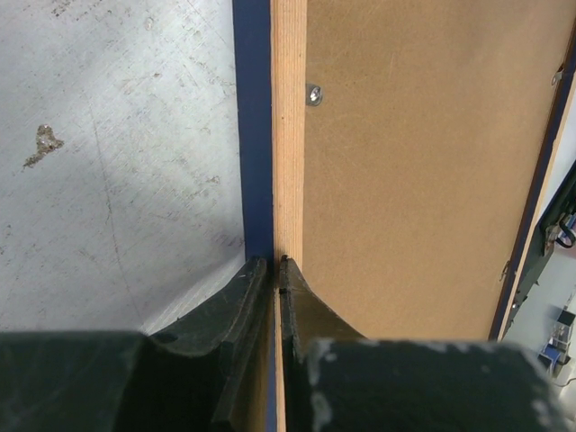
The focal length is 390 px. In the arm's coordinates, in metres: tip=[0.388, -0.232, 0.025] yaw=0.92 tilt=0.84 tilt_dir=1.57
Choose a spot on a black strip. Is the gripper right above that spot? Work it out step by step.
Black strip: at (256, 128)
Where the gripper would land: (250, 251)
Gap right in the image: about -0.001 m
Gap up in the image: about 0.051 m
Image right, in the arm's axes = (cos(yaw), sin(yaw)) = (cos(0.92), sin(0.92)) = (0.606, 0.796)
Image up, in the arm's axes = (-sin(yaw), cos(yaw)) = (-0.796, 0.606)
Move = gap right * image right + gap up * image up = -0.001 * (0.606, 0.796) + 0.051 * (-0.796, 0.606) = (-0.041, 0.030) m
Target = tip + move = (0.388, -0.232) + (-0.041, 0.030) = (0.347, -0.202) m
Distance to move = sqrt((-0.041)^2 + 0.030^2) = 0.051 m
Lined up (within 0.02 m)? 0.051 >= 0.02, so no
